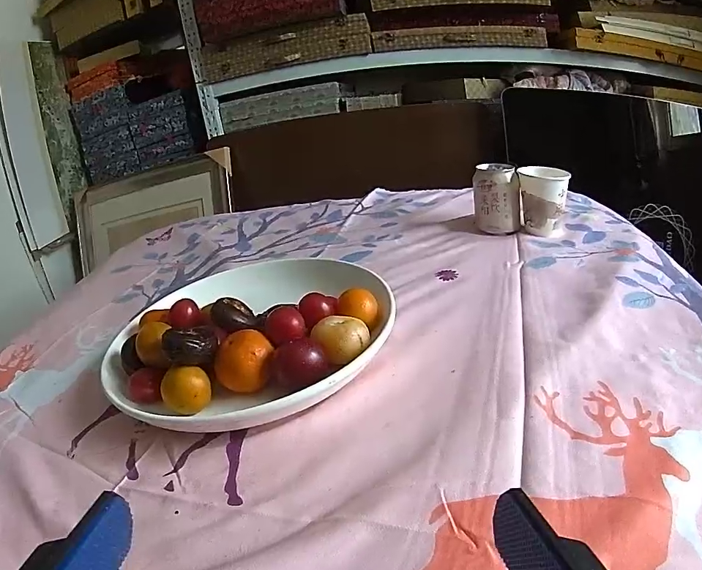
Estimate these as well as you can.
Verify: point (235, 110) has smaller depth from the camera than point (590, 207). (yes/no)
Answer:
no
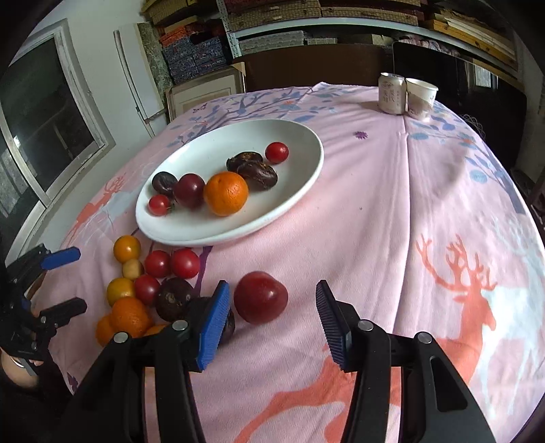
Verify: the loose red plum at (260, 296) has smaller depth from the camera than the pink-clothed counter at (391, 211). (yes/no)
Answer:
yes
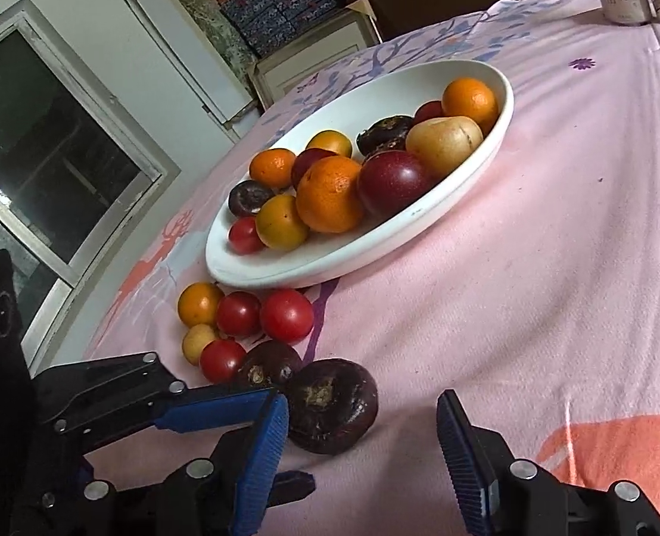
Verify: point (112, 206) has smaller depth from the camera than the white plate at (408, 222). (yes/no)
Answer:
no
